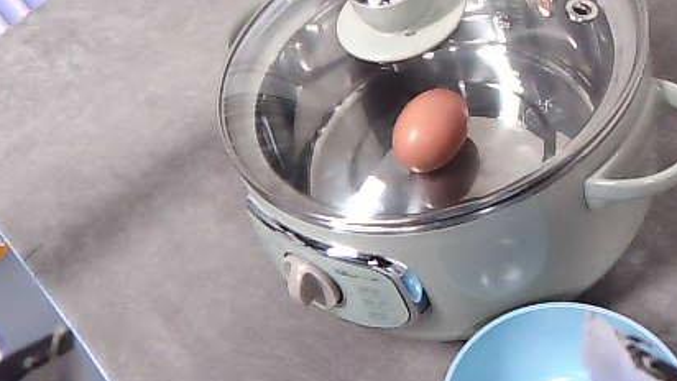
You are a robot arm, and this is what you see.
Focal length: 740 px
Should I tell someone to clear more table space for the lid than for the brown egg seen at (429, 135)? Yes.
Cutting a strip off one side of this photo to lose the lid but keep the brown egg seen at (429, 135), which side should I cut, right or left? Right.
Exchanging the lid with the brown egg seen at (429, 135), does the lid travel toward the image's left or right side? Left.
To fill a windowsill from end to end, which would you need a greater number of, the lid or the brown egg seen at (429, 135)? The brown egg.
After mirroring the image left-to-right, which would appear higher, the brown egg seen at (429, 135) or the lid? The lid.
